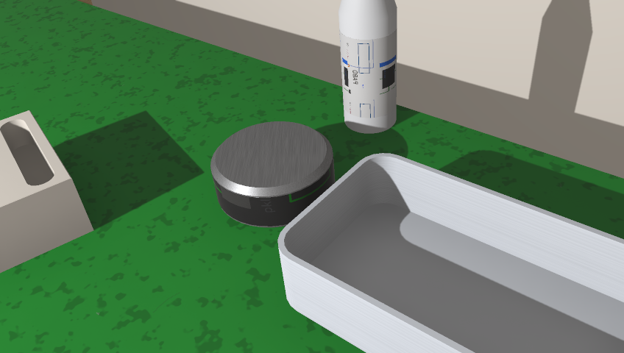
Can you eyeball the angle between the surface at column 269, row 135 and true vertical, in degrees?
90
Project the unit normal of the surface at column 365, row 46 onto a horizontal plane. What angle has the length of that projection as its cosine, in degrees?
0
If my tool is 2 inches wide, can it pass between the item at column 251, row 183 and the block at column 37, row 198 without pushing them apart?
yes
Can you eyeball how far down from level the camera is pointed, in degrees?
38
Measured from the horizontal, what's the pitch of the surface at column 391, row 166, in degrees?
90
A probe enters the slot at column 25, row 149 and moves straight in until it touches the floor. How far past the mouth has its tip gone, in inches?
1
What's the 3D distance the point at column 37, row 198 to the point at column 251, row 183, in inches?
5
